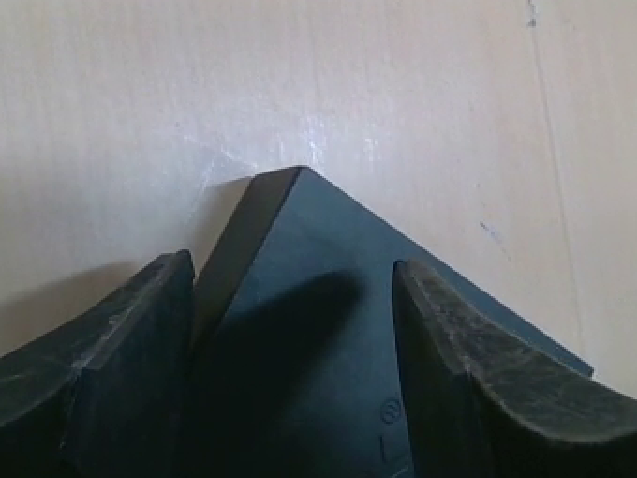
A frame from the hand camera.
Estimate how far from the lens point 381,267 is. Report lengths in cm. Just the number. 15.7
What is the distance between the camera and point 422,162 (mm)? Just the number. 195
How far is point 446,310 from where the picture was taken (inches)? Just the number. 4.4
